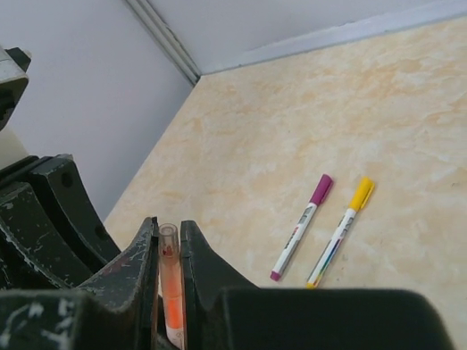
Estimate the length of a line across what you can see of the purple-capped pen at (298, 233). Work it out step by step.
Real size ≈ 13.8 cm
Edges: (274, 279), (329, 177)
Size in pixels = √((329 − 274)² + (279 − 177)²) = 116 px
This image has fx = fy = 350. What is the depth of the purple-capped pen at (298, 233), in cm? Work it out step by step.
Distance from the camera = focal length × real size / size in pixels = 350 × 13.8 / 116 = 41.6 cm
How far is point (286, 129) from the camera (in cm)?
52.9
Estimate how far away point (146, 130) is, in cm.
82.9
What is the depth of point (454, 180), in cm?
33.1
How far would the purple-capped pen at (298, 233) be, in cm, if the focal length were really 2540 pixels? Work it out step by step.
Distance from the camera = focal length × real size / size in pixels = 2540 × 13.8 / 116 = 302.2 cm
